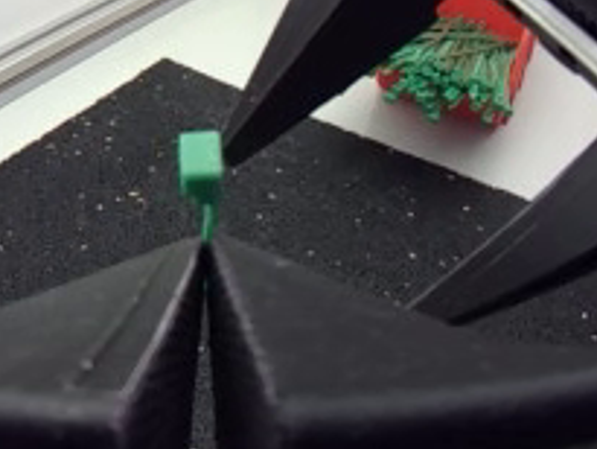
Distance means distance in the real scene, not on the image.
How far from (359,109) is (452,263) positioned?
0.213 metres

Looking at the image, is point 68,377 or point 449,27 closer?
point 68,377

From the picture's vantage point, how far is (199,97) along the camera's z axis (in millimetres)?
592

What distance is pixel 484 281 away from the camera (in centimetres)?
13.0

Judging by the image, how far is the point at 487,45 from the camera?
0.663 meters

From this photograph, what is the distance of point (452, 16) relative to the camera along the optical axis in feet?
2.412

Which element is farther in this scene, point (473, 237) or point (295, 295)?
point (473, 237)

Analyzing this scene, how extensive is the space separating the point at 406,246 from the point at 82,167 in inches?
10.18

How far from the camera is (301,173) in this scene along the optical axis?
52.7 centimetres

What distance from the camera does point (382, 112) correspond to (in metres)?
0.613

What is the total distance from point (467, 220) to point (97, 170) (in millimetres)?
291

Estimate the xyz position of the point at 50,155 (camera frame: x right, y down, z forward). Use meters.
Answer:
(-0.202, -0.052, 0.514)

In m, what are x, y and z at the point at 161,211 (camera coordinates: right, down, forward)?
(-0.100, -0.009, 0.481)

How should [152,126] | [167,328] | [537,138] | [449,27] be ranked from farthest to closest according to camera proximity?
[449,27] → [537,138] → [152,126] → [167,328]

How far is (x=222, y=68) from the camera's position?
0.654 metres

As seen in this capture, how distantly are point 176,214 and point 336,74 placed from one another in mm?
320

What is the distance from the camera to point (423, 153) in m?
0.572

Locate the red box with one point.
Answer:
[464,65]
